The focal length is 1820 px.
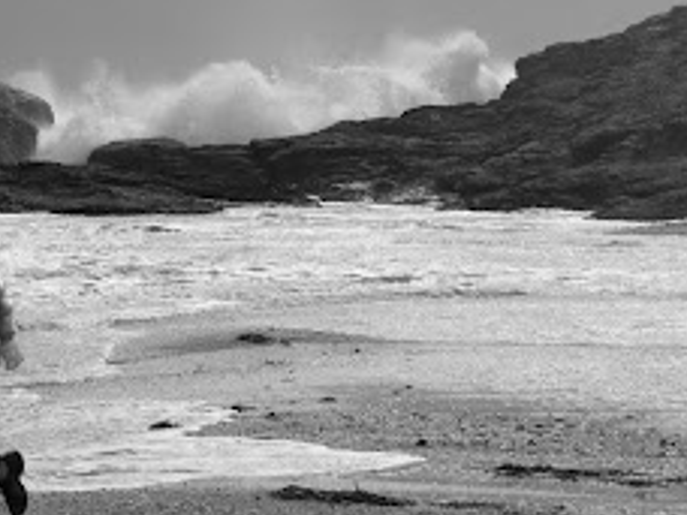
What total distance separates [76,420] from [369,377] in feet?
13.8

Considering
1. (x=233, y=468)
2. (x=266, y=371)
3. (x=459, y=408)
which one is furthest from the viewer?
(x=266, y=371)

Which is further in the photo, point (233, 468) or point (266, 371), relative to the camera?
point (266, 371)

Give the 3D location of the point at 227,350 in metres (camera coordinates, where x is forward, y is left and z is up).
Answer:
(24.06, 1.53, -1.23)

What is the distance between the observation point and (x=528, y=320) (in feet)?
95.9

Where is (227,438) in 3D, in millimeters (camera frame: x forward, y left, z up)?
(15234, 968, -1505)

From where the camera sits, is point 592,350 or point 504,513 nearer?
point 504,513

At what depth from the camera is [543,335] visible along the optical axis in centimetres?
2615

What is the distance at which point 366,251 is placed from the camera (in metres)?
60.6

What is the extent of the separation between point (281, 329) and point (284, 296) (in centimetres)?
1061

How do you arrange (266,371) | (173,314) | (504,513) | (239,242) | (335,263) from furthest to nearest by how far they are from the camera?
(239,242) > (335,263) > (173,314) > (266,371) > (504,513)

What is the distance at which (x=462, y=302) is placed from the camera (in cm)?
3414

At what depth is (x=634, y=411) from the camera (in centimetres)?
1665

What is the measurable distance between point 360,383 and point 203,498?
26.4 ft

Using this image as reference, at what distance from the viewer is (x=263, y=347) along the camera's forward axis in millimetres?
24172

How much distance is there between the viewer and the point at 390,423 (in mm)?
16086

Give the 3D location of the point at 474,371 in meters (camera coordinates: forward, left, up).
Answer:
(20.61, -1.47, -1.28)

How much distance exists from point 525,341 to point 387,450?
10.9 metres

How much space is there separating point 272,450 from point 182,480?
1820 mm

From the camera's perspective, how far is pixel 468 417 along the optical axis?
16455 millimetres

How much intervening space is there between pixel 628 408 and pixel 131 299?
71.1 ft

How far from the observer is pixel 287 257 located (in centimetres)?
5643
